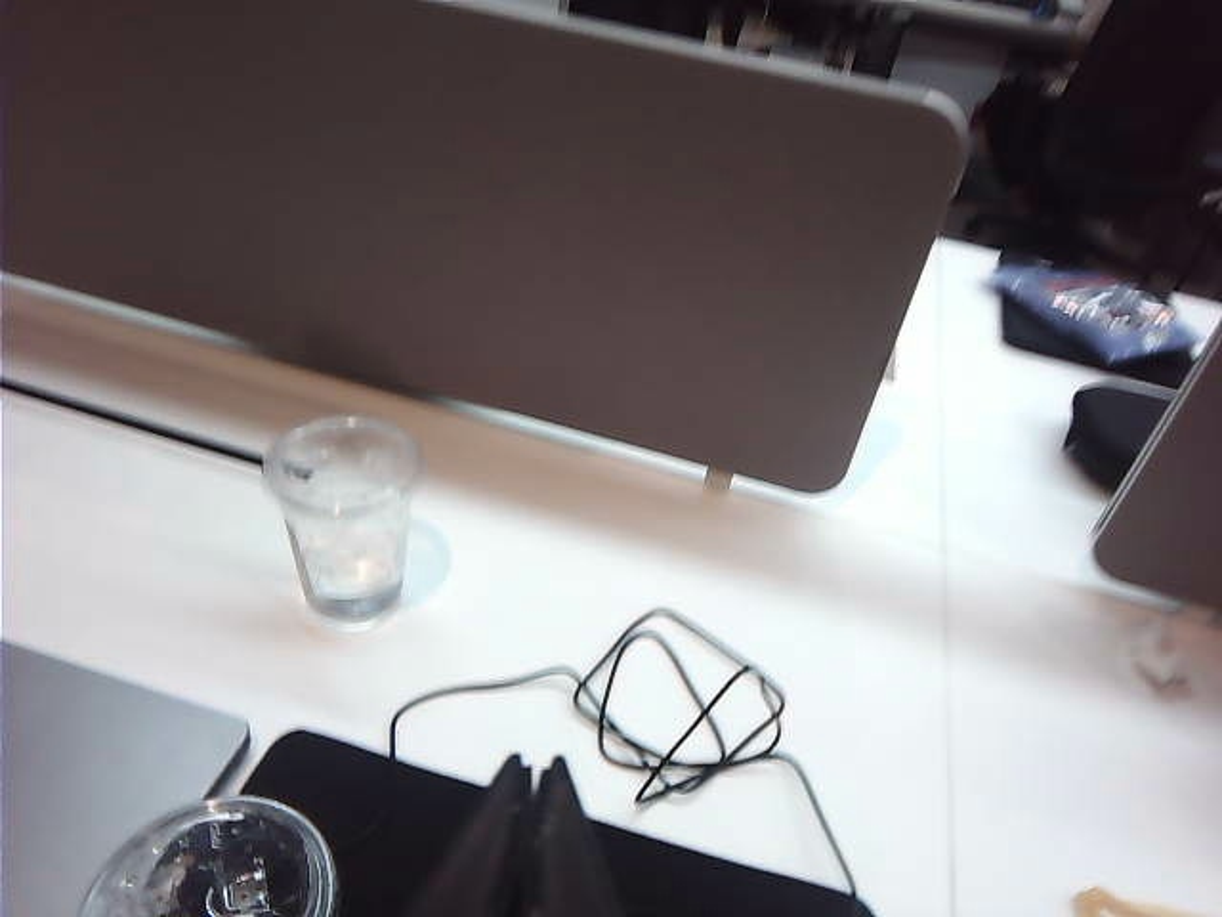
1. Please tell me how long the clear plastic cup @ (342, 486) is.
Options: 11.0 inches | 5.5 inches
5.5 inches
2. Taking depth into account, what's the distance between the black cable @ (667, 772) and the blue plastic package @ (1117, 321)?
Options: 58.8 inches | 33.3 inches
33.3 inches
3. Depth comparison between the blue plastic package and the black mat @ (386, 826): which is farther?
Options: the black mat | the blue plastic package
the blue plastic package
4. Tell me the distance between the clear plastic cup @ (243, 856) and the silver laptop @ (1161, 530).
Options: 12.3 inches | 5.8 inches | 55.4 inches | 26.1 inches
26.1 inches
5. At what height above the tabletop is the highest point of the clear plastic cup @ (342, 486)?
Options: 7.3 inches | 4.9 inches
4.9 inches
